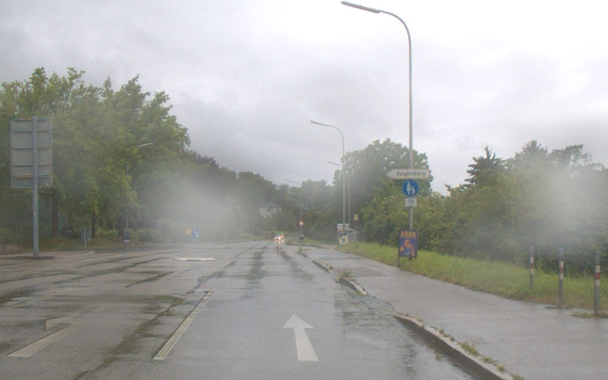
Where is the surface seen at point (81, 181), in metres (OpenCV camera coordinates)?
(-15.03, -0.58, 53.96)

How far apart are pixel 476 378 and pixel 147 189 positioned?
73.3 m

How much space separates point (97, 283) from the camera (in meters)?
21.7

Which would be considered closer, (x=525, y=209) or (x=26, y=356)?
(x=26, y=356)

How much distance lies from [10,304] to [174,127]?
215 feet

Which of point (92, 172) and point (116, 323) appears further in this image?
point (92, 172)

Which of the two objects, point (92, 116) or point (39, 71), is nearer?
point (39, 71)

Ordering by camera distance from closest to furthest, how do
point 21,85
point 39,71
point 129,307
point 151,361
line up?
point 151,361 < point 129,307 < point 39,71 < point 21,85

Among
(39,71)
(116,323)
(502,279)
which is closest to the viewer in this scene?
(116,323)

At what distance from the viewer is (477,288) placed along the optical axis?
58.0 ft

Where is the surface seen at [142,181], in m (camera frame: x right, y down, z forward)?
(-15.79, -0.83, 78.29)

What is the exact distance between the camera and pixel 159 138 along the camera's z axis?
3067 inches

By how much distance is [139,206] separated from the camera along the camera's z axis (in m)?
69.6

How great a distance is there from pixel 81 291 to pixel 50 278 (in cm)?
520

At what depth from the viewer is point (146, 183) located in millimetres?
79370

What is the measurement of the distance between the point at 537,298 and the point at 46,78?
51.2m

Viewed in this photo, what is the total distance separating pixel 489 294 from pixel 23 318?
912cm

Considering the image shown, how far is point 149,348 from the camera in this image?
9981mm

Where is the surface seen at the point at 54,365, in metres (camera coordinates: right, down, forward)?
(-2.75, 1.84, 8.74)

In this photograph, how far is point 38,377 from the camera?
799cm

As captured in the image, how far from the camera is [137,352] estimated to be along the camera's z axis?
9.74 metres

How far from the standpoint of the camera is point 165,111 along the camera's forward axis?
7762 centimetres

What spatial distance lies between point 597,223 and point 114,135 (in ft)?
111
